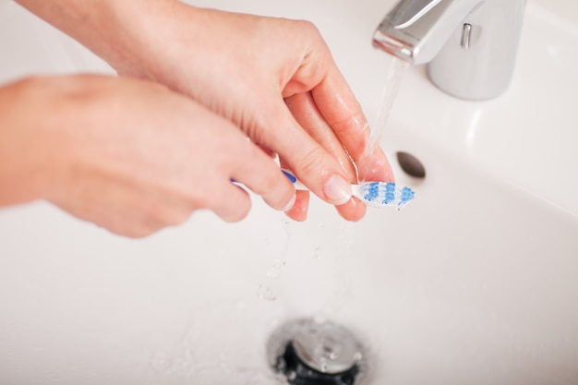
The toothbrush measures 1.2 cm across.
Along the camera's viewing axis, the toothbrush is 59.5 cm out.
